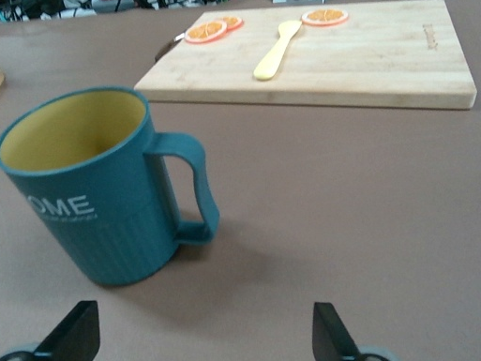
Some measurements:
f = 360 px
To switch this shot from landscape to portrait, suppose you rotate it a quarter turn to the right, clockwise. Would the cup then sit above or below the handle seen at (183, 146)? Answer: Above
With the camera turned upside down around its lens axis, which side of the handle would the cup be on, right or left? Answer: Right
